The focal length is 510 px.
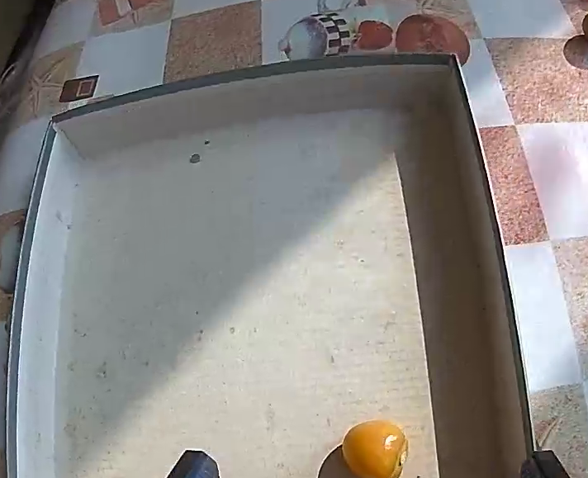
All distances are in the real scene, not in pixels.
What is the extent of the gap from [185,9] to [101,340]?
0.743 ft

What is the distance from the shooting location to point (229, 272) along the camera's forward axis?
0.228 metres

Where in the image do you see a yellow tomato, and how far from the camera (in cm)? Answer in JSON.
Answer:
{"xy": [374, 451], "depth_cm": 16.8}

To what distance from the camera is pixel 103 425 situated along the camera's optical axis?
0.688 ft

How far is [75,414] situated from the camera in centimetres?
21.5

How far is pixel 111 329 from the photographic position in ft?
0.749

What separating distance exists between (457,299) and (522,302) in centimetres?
3.0

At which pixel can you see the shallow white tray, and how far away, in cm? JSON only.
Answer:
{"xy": [34, 289], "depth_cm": 22.3}

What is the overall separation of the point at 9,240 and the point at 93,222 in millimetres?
60

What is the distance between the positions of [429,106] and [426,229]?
7.0 cm

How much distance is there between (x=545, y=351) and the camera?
0.630ft

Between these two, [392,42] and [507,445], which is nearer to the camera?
[507,445]

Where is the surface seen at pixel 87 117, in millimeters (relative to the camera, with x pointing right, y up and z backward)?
(-110, 67, -251)

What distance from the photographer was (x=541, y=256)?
0.209 metres

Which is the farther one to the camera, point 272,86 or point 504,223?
point 272,86

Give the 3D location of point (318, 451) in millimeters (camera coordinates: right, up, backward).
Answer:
(8, -83, -188)

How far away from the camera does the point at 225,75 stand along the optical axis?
0.786 feet

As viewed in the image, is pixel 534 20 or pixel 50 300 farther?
pixel 534 20

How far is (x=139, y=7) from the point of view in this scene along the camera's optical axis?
1.095 feet
